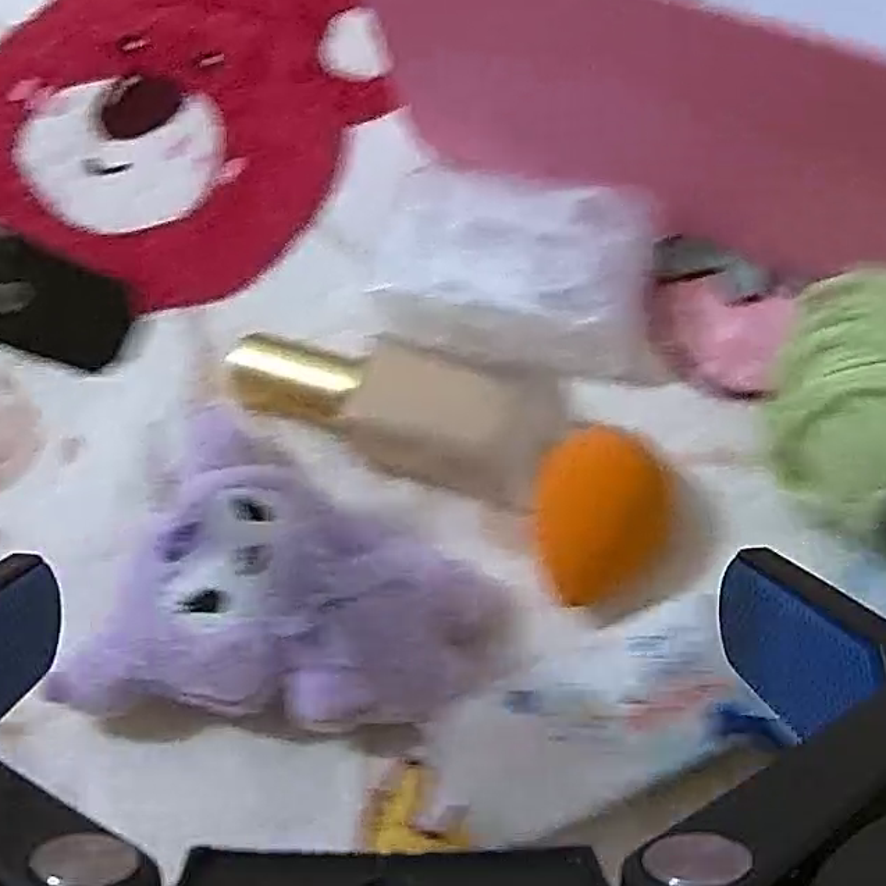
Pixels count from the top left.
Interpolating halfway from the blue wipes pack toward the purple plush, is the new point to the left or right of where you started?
left

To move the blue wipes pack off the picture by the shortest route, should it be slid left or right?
right

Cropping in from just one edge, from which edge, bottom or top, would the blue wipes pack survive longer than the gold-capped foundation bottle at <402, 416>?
top

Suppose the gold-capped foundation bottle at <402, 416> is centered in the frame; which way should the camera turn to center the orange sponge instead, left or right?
right

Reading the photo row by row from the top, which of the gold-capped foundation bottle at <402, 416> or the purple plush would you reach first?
the gold-capped foundation bottle

